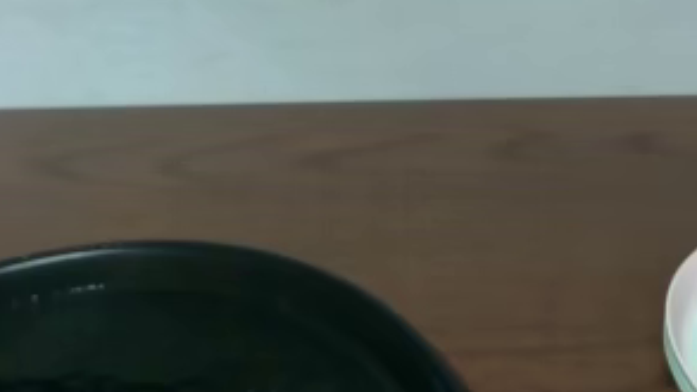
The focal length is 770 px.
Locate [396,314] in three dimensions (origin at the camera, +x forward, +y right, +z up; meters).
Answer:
(0.376, 0.024, -0.058)

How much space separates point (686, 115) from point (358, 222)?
26.4 centimetres

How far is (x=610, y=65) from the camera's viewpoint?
1.868 feet

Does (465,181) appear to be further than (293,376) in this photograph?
Yes

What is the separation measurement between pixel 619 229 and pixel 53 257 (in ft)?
1.02

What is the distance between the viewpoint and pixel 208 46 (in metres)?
0.62

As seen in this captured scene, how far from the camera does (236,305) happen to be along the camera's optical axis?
1.302 ft

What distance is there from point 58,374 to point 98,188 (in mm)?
195

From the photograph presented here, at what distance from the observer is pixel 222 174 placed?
539 millimetres

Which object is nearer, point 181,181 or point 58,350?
point 58,350

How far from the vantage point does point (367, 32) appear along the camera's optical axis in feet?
1.93

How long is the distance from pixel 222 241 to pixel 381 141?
15.1 cm

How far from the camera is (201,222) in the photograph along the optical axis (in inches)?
19.20

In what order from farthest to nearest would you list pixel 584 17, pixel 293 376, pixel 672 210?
pixel 584 17
pixel 672 210
pixel 293 376

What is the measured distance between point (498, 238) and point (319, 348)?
0.13 meters

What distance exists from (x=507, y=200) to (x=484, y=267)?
2.80 inches

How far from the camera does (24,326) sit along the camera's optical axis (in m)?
0.40

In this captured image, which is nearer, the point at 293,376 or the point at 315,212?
the point at 293,376

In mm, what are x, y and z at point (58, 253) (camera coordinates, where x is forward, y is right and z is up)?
(425, -153, -31)

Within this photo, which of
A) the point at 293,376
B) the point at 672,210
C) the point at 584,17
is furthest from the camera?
the point at 584,17

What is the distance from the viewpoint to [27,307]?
1.344 feet

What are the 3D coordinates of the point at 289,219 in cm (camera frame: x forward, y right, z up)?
(47.9, -3.5, -1.5)

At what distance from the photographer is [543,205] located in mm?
462
